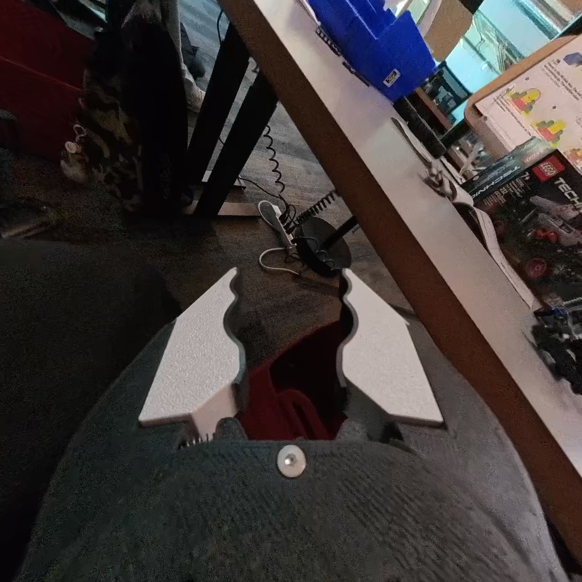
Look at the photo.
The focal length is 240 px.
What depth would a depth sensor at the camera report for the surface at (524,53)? It's roughly 4.45 meters from the lens.
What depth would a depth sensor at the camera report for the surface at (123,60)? It's roughly 0.49 meters from the lens.
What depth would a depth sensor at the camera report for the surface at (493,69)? It's roughly 4.47 meters from the lens.
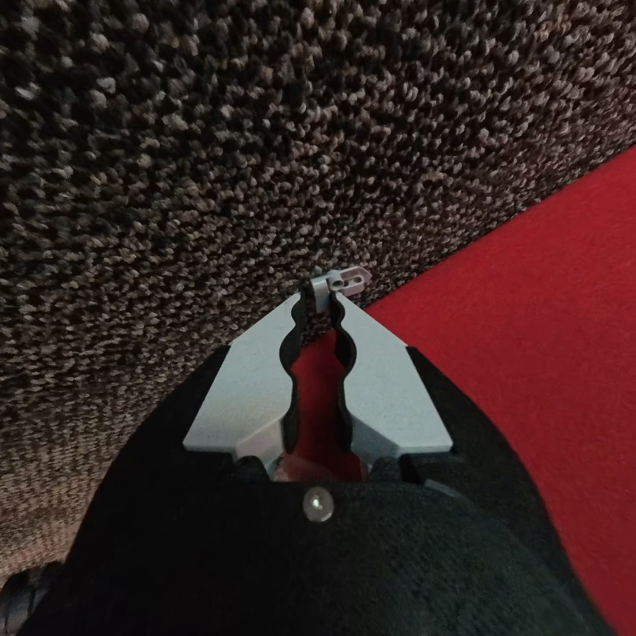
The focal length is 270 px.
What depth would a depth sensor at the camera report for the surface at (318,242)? It's roughly 0.13 meters from the lens.
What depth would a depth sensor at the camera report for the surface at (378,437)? It's roughly 0.07 meters from the lens.
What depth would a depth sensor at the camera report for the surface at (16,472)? It's roughly 0.18 meters from the lens.
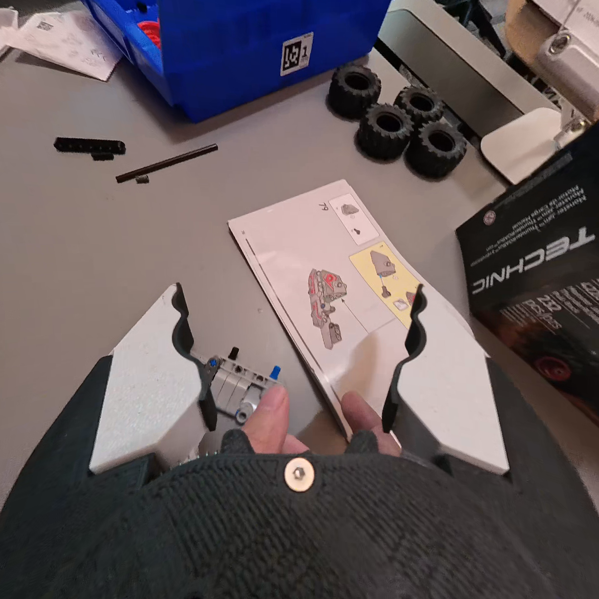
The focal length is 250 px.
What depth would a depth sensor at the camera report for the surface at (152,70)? It's roughly 0.21 meters from the lens.
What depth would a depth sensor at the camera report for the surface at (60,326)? It's roughly 0.18 meters from the lens.
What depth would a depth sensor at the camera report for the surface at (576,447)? It's roughly 0.19 meters from the lens.
